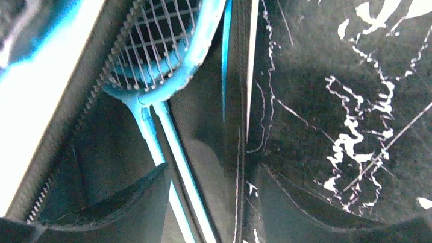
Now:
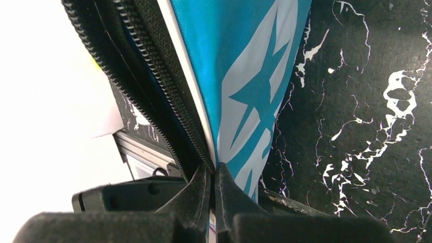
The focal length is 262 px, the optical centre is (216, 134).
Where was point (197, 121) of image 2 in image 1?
moved
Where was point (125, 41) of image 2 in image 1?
moved
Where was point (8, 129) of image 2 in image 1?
out of view
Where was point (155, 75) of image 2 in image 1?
moved
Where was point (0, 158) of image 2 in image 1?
out of view
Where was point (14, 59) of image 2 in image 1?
out of view
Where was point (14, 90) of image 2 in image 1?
out of view
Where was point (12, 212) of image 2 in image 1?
out of view
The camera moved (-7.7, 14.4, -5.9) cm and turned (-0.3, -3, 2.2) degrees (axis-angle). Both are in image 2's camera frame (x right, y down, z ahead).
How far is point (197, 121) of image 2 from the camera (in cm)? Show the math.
In image 1: it moved, so can't triangulate
Estimated depth ≈ 11.0 cm
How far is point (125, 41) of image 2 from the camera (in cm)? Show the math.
In image 1: it moved, so can't triangulate
Estimated depth ≈ 8.3 cm
